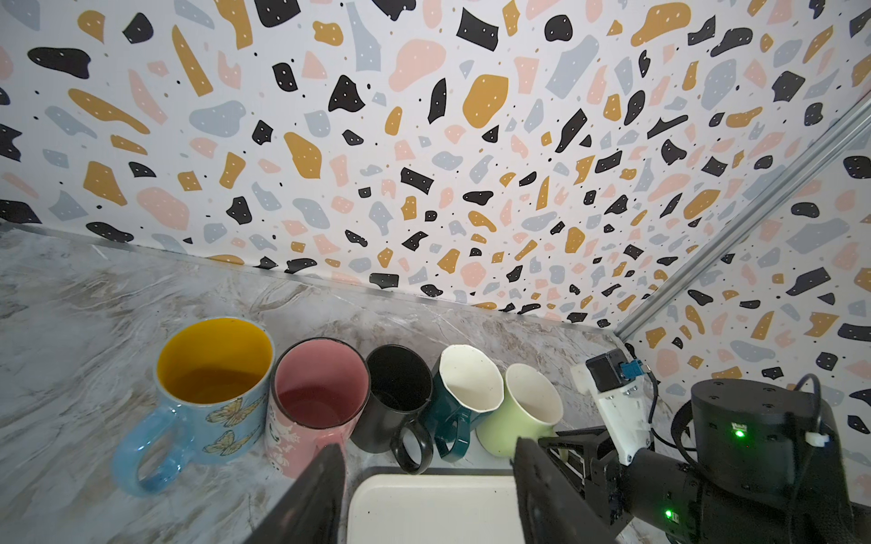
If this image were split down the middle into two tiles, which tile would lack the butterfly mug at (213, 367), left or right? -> right
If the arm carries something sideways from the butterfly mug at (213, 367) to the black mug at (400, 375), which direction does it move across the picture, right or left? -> right
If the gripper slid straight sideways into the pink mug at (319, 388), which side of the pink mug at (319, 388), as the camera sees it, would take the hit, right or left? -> right
